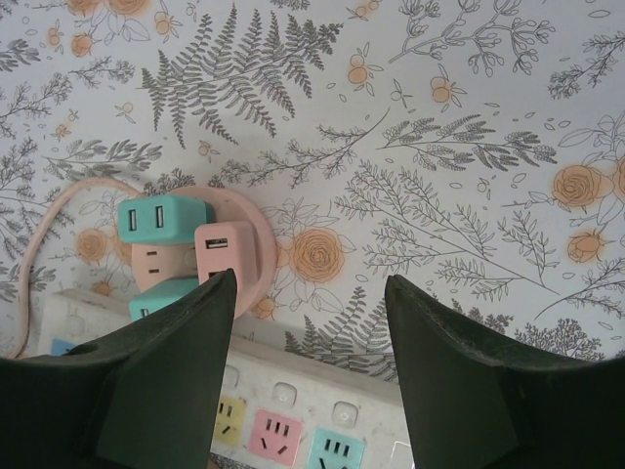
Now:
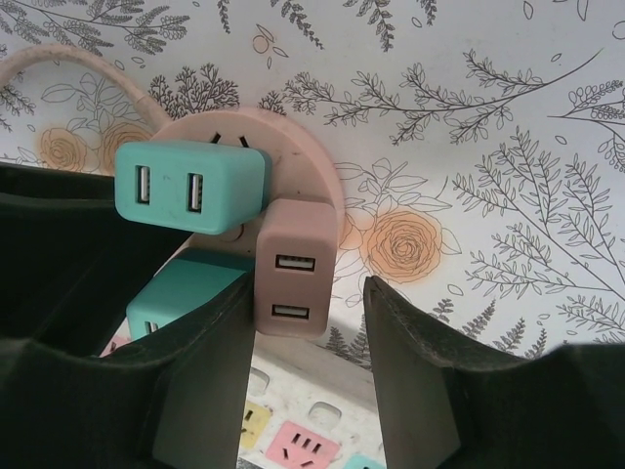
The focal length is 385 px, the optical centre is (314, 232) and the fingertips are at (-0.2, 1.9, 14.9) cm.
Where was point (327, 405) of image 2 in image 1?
[284, 384]
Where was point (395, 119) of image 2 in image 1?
[289, 173]
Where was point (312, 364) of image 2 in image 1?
[270, 356]
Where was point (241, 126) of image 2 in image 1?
[193, 192]
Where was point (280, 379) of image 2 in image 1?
[246, 369]
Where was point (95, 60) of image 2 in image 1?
[111, 180]
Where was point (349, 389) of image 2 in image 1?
[298, 368]
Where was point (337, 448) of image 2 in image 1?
[301, 426]
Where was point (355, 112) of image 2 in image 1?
[265, 175]
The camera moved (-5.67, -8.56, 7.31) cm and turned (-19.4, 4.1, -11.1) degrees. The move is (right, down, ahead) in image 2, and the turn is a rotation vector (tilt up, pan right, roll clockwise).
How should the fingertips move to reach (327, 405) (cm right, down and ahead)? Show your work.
Same point in image 1: (284, 384)
Lens distortion: small
With the camera's turn undone = (284, 384) rotated by (19.4, -4.1, 11.1) degrees = (244, 237)
Parallax in y = 237 - 405 = -168 px
Pixels from centre = 237 - 232 = 5 px
Depth = (focal length * move down - pixels from centre * move ahead) / parallax = (385 * (-8.56) - 5 * 7.31) / (-168) = (-3295.6 - 36.55) / (-168) = -3332.15 / (-168) = 19.8 cm
Right of the camera = (x - centre x) * depth / focal length = (327 - 314) * 19.8 / 385 = 0.7 cm
Down from the camera = (y - centre y) * depth / focal length = (405 - 232) * 19.8 / 385 = 8.9 cm
Offset = (right, down, depth) - fingertips = (0.7, 8.9, 19.8) - (-0.2, 1.9, 14.9) = (0.9, 7.0, 4.9) cm
If I closed now, would that point be between the fingertips? no
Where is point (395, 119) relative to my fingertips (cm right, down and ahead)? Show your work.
Same point in image 1: (289, 173)
Lens distortion: small
With the camera's turn undone = (289, 173) rotated by (19.4, -4.1, 11.1) degrees = (283, 19)
Parallax in x = 283 - 395 = -112 px
Pixels from centre = 283 - 314 = -31 px
Depth = (focal length * move right - pixels from centre * move ahead) / parallax = (385 * (-5.67) - (-31) * 7.31) / (-112) = (-2182.95 - (-226.61)) / (-112) = -1956.34 / (-112) = 17.5 cm
Right of the camera = (x - centre x) * depth / focal length = (395 - 314) * 17.5 / 385 = 3.7 cm
Down from the camera = (y - centre y) * depth / focal length = (119 - 232) * 17.5 / 385 = -5.1 cm
Offset = (right, down, depth) - fingertips = (3.7, -5.1, 17.5) - (-0.2, 1.9, 14.9) = (3.9, -7.0, 2.6) cm
If I closed now, would that point be between the fingertips? no
